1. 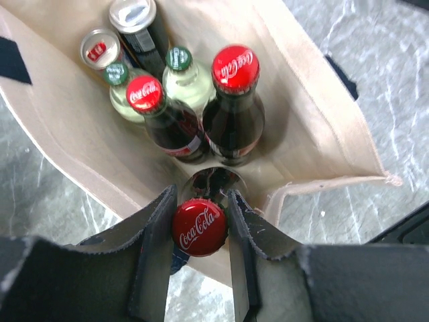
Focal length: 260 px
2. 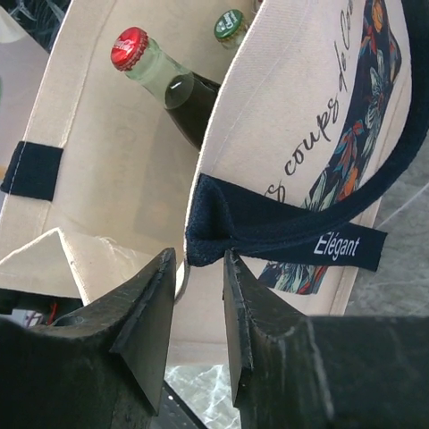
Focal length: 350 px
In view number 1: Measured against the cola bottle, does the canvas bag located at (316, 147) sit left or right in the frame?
right
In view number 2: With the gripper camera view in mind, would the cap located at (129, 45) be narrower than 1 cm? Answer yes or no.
No.
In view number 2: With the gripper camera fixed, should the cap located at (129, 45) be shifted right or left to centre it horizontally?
right
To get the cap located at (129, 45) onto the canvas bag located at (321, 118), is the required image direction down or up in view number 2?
down
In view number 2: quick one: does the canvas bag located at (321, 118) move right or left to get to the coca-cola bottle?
left
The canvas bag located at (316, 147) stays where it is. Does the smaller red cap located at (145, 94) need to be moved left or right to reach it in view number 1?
right
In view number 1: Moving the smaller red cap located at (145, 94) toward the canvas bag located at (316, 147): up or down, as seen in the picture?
down
